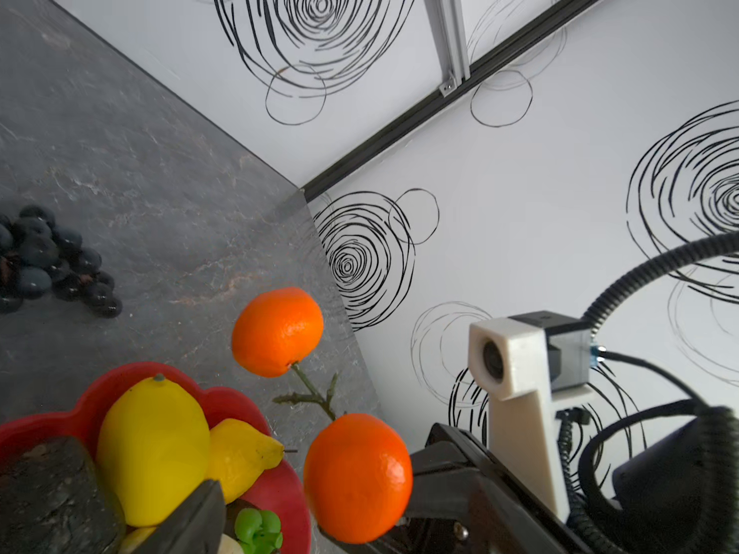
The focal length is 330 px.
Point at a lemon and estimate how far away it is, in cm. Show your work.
Position in the image: (246, 452)
Endpoints: (215, 426), (258, 478)
Apparent size = √((258 − 215)² + (478 − 426)²) = 67 px
Actual size ≈ 4.9 cm
Distance from the camera = focal length × actual size / apparent size = 330 × 4.9 / 67 = 24.1 cm
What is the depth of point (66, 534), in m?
0.145
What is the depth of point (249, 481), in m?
0.251
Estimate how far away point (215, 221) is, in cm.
45.2
